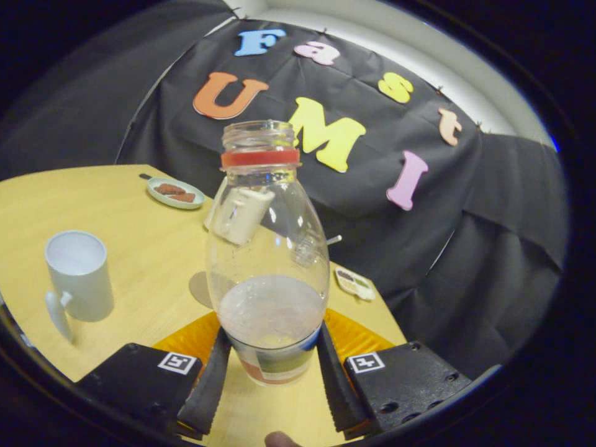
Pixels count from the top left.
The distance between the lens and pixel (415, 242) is 90 cm.
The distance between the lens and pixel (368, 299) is 55 cm.
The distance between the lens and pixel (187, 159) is 78 cm.
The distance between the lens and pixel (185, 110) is 74 cm.
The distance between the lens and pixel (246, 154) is 8 cm.
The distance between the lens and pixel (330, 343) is 9 cm.
